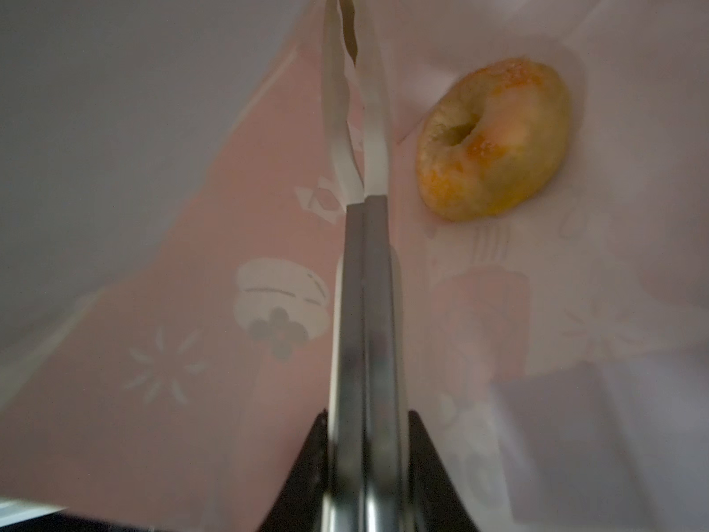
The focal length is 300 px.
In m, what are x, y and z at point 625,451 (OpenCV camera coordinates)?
(0.132, 0.084, 0.142)

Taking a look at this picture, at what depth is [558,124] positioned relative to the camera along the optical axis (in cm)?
15.1

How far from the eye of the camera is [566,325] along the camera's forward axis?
0.165 meters

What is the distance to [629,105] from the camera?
14.1cm

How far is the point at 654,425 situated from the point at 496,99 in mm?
169

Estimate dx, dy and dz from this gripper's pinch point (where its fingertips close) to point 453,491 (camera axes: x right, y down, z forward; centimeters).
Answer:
(1.8, -0.4, -3.4)

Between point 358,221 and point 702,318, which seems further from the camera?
point 702,318

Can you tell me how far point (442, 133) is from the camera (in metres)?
0.192

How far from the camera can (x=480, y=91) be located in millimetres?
170

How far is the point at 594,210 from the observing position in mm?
152

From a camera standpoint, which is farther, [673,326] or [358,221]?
[673,326]

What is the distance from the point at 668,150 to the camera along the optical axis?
0.431 ft

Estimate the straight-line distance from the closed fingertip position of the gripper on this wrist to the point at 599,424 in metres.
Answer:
0.139

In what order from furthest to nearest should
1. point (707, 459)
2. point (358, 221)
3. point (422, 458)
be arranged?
point (707, 459), point (358, 221), point (422, 458)

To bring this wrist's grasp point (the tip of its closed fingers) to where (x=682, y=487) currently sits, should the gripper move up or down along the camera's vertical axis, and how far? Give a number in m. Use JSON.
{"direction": "down", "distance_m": 0.043}

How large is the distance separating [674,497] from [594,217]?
12.3 centimetres

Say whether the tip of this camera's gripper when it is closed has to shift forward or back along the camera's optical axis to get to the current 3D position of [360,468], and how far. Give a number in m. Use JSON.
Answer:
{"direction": "back", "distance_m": 0.026}

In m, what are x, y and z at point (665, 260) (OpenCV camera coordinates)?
(0.145, -0.002, 0.133)

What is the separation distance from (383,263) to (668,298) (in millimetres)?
146

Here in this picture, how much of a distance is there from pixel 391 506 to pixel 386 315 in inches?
1.49

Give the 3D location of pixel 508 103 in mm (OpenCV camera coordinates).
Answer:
(83, -83, 156)

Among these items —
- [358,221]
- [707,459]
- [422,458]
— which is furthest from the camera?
[707,459]

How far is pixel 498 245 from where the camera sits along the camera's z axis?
191 millimetres

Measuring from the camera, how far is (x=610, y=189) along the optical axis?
147mm

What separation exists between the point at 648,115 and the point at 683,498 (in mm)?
163

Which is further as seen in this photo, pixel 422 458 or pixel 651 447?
pixel 651 447
